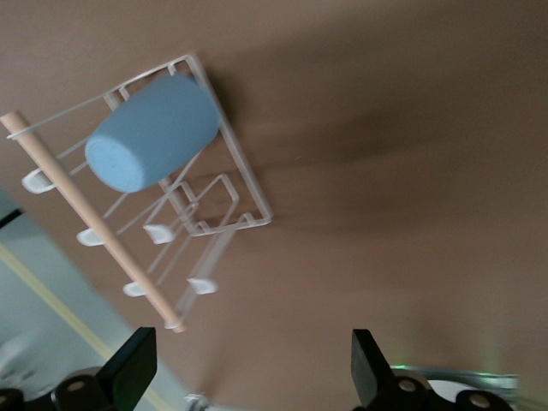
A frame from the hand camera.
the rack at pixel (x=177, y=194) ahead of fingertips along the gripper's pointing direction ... 12 inches.
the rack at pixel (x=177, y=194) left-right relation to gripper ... Left.
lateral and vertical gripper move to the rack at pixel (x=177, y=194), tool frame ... Left 5 inches, up 2 inches.
